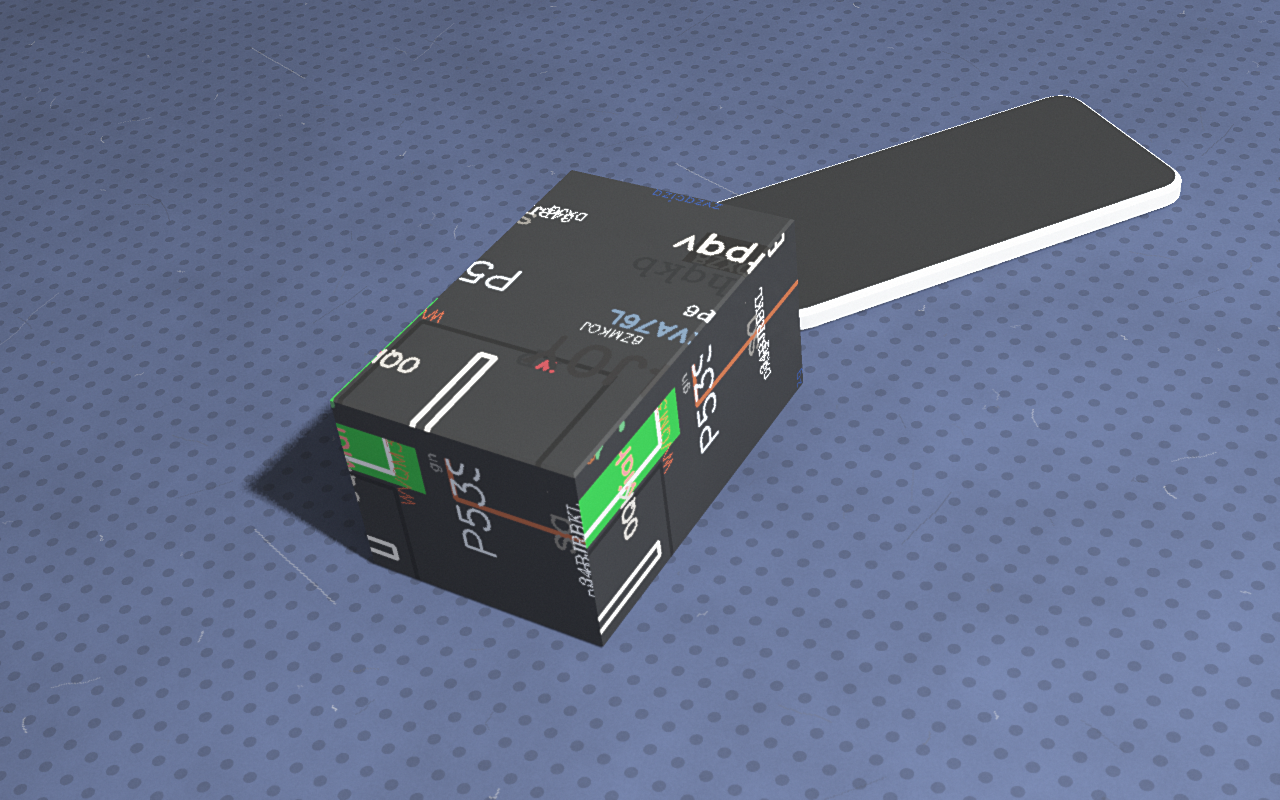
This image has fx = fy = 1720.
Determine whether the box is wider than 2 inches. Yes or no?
yes
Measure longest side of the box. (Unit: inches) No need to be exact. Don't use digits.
five inches
